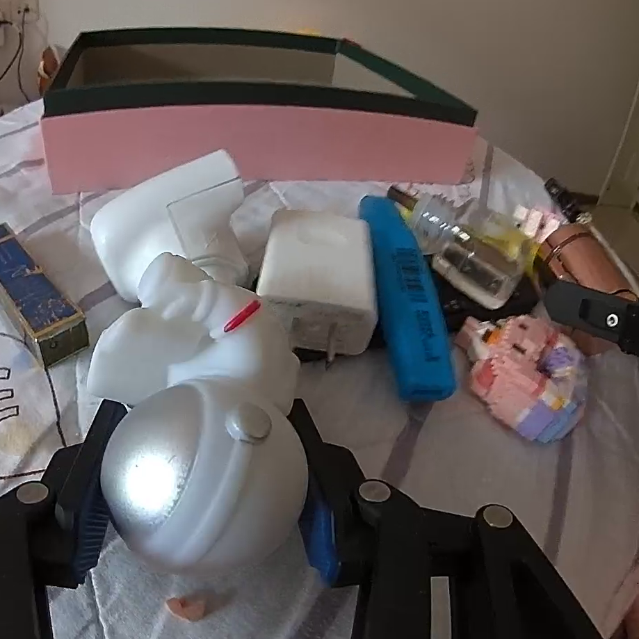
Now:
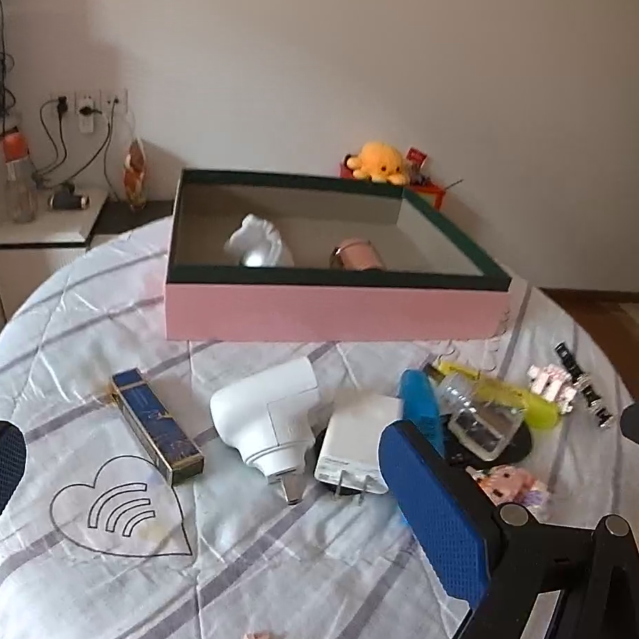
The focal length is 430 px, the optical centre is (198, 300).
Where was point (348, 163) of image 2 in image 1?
hidden
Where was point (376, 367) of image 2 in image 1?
[323, 206]
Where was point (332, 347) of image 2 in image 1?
[263, 185]
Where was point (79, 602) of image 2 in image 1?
out of view
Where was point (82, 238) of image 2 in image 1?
out of view
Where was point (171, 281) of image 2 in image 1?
[50, 114]
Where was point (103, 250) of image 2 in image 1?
out of view
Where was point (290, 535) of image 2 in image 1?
hidden
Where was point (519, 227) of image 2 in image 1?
hidden
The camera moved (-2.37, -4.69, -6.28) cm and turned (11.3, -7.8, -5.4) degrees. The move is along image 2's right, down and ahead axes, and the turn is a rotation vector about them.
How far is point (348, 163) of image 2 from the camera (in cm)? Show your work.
In image 1: hidden, so can't triangulate
Estimated depth ≈ 126.2 cm
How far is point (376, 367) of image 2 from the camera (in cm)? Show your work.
In image 1: (323, 206)
Lens distortion: too large to triangulate
Estimated depth ≈ 28.0 cm
